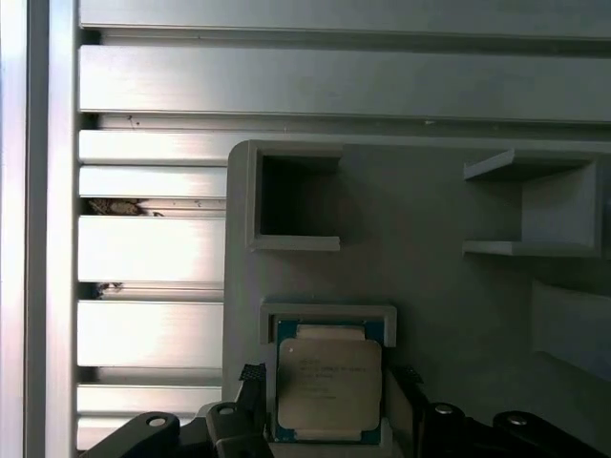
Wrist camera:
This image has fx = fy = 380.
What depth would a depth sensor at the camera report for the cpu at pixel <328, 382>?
About 155 mm.
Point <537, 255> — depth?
About 133 mm.
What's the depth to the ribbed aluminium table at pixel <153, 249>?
About 175 mm.
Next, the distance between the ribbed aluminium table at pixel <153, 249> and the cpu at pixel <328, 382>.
About 99 mm.
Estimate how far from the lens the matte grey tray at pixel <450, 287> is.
About 171 mm.
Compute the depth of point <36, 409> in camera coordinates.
About 175 mm.
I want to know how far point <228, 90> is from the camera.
About 174 mm.
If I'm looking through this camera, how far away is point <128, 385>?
About 177 mm.
